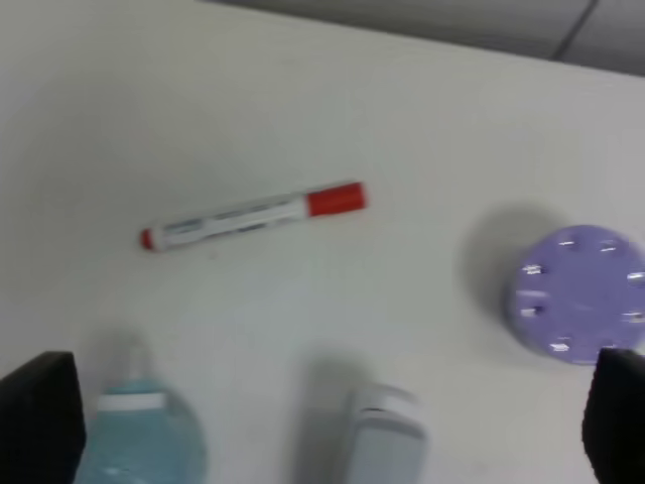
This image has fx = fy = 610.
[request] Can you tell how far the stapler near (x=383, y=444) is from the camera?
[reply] About 0.294 m
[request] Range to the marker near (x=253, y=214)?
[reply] About 0.373 m
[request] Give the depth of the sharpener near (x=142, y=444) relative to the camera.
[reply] About 0.332 m
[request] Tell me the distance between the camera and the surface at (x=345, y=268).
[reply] About 0.389 m
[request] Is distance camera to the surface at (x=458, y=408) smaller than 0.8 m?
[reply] Yes
